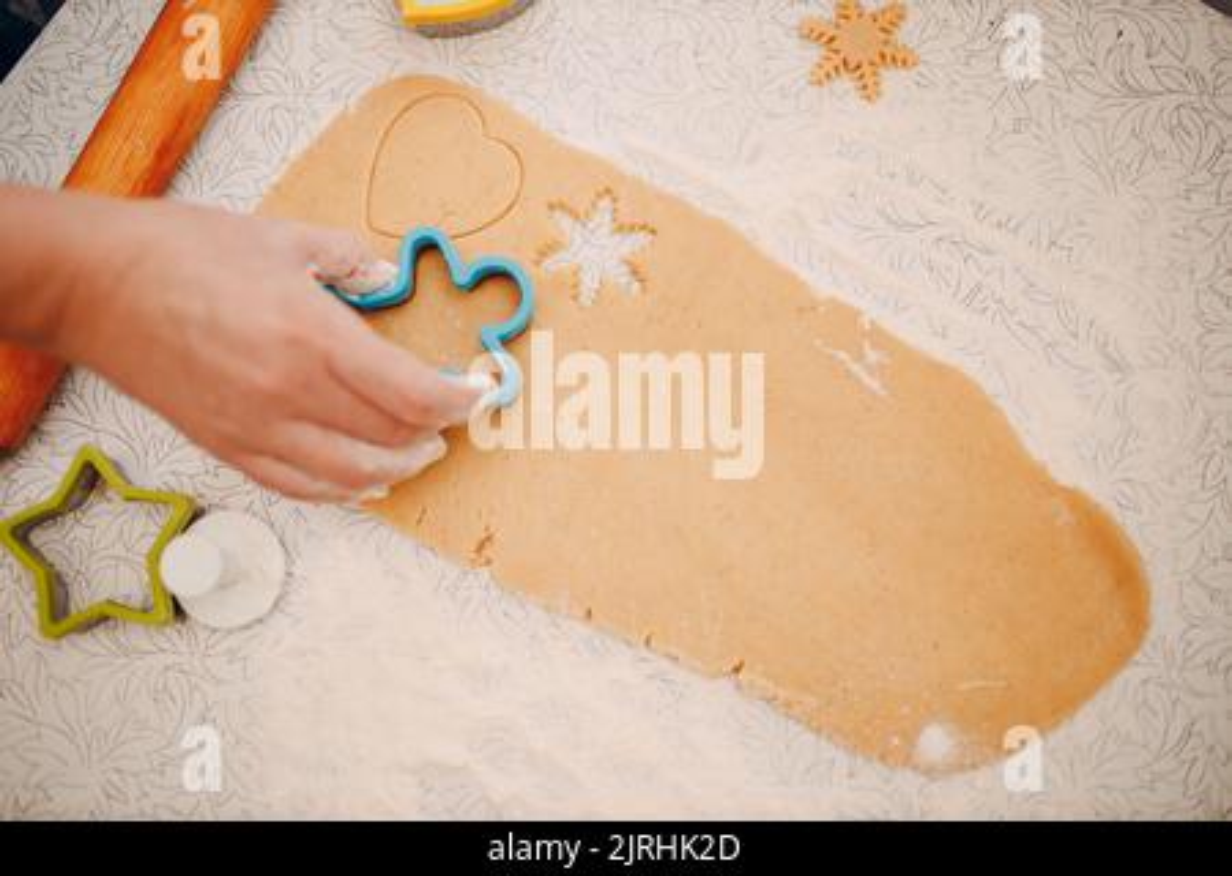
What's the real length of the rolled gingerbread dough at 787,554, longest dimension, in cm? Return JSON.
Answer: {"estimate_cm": 39.3}
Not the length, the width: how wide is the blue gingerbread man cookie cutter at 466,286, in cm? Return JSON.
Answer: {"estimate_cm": 6.9}
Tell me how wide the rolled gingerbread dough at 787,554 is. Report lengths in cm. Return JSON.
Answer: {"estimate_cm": 20.2}
